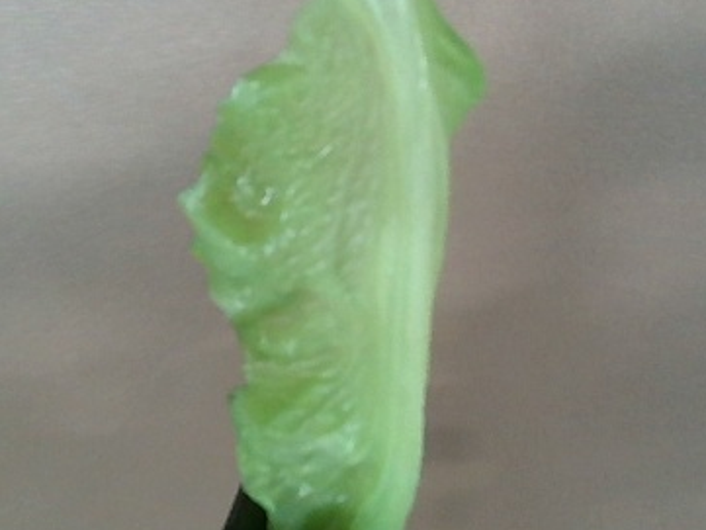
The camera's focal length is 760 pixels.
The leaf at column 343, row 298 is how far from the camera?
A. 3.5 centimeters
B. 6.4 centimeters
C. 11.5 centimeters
C.
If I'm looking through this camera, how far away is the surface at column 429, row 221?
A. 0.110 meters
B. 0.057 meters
A.
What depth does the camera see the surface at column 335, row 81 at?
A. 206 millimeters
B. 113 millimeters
B.
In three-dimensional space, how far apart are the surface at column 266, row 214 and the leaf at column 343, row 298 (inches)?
0.7 inches
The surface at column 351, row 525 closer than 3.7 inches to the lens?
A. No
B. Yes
A.
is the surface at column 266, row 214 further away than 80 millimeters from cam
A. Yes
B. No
A.
